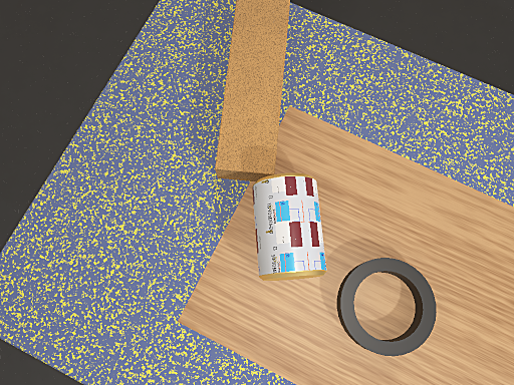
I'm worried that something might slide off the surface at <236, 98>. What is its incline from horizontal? 0 degrees
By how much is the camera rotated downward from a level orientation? 76 degrees
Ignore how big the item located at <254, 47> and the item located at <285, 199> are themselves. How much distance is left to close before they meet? 9 millimeters
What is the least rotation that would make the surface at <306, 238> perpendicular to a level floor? 65 degrees
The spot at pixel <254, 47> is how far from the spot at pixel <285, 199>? 209 millimeters
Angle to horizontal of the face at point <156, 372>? 0 degrees
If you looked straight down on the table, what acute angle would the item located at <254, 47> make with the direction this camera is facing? 5 degrees
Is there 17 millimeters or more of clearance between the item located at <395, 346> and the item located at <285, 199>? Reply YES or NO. YES
